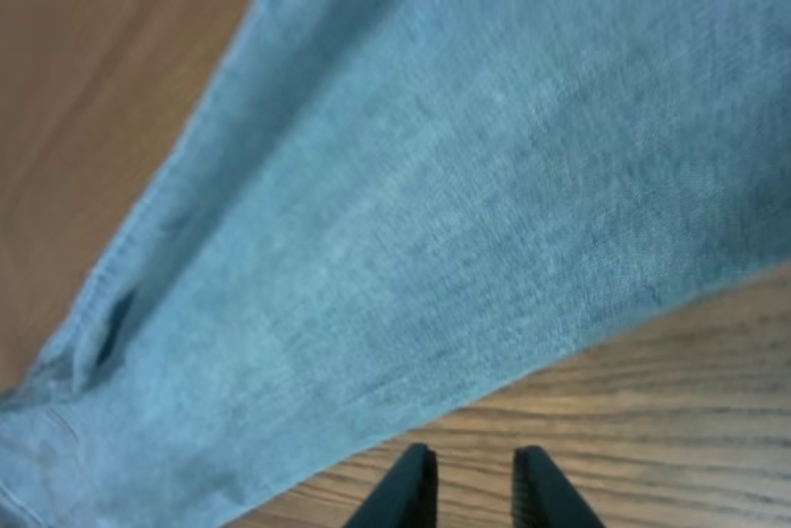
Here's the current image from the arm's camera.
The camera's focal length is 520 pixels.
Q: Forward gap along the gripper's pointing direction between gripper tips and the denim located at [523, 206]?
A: About 7.7 cm, forward only.
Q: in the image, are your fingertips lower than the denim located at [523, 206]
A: Yes.
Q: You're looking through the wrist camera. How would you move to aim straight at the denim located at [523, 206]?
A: About 1.5 cm to the right and 2.8 cm up.
